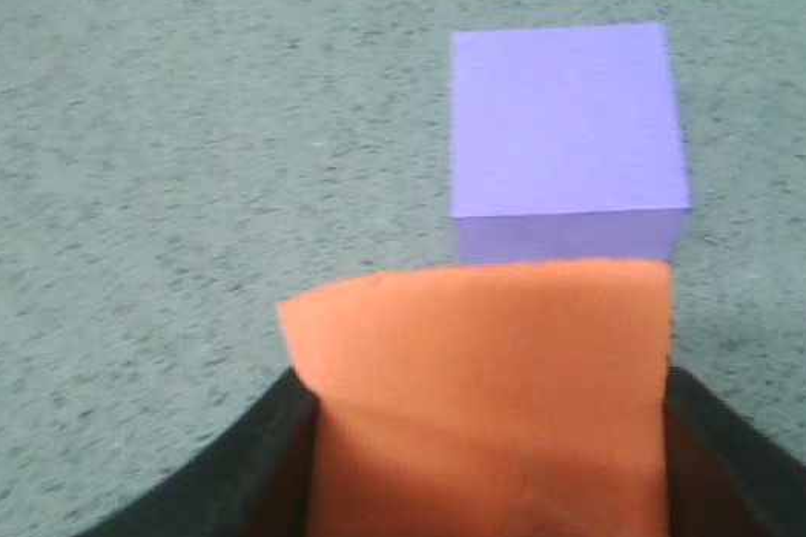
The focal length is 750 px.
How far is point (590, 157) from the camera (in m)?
0.198
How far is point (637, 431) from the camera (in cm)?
10.4
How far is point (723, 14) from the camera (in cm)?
29.4
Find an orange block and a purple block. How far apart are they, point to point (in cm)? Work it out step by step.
Orange block: at (488, 499), depth ≈ 10.2 cm
Purple block: at (567, 135), depth ≈ 20.1 cm
Gap in the image plane ≈ 6.7 cm
Depth gap = 20.1 − 10.2 = 9.9 cm
Straight-line distance = √(gap in the image plane² + depth gap²) = √(6.7² + 9.9²) = 12.0 cm
